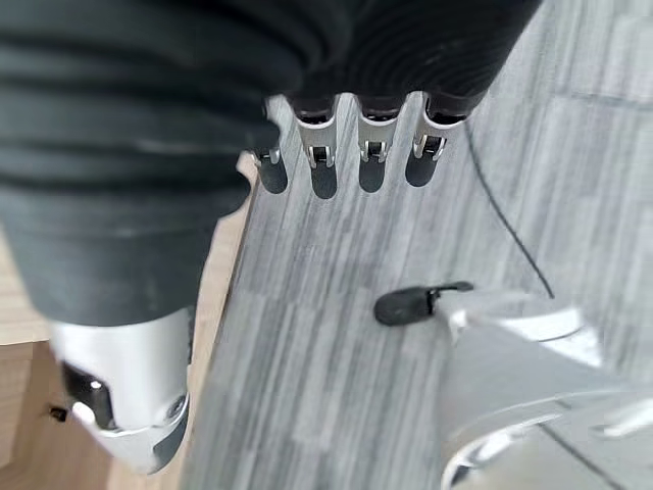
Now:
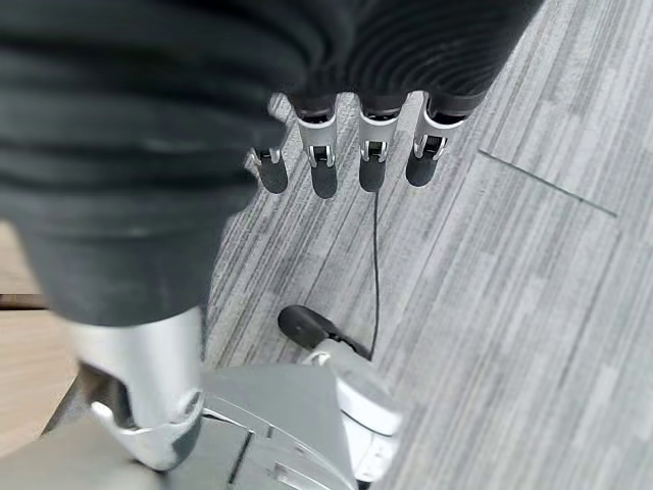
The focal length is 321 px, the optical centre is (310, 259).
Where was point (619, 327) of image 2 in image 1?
out of view
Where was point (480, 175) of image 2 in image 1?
[560, 115]
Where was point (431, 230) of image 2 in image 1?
[517, 187]
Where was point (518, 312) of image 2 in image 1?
[637, 255]
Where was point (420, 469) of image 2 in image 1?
hidden
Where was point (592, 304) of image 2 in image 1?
out of view
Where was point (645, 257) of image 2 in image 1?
out of view
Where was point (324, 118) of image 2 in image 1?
on the gripper
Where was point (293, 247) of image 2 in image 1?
[371, 236]
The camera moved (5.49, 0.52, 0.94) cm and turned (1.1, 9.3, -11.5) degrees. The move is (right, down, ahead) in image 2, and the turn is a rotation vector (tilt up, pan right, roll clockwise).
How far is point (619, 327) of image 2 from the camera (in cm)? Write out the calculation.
Same point in image 1: out of view, so can't triangulate
Depth by eye ≈ 60.6 cm
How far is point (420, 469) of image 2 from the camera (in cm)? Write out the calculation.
Same point in image 1: hidden, so can't triangulate
Depth by eye ≈ 59.3 cm
